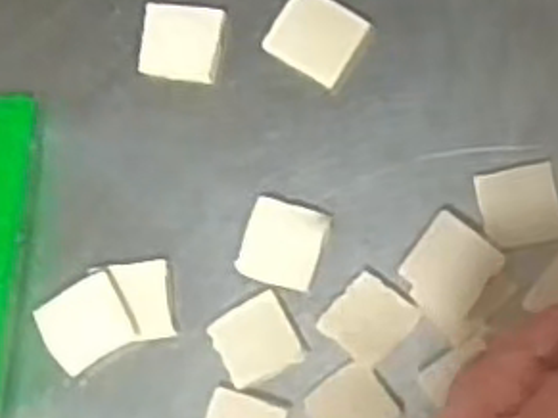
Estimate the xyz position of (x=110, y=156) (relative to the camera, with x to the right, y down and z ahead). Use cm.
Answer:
(-9.2, -2.9, 64.0)

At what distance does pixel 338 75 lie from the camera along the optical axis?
61.8 cm

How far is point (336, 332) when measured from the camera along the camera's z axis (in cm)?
59.4

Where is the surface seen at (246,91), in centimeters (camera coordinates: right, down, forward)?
(-1.7, -6.6, 63.0)

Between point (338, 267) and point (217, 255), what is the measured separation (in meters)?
0.068

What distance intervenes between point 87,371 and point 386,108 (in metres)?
0.220

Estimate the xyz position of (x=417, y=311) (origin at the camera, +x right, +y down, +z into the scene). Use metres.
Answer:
(0.073, 0.055, 0.583)

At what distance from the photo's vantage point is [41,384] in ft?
2.071

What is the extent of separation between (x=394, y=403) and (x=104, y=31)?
0.896 ft

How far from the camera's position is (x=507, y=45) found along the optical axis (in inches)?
23.52

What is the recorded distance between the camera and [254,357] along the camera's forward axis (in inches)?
23.85

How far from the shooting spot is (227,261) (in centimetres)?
61.6

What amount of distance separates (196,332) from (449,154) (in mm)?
170

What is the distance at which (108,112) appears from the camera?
2.122 ft

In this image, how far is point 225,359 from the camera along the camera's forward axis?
61.1 cm

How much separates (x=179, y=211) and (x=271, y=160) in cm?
5.8

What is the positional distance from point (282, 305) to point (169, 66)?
148mm

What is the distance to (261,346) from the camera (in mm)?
606
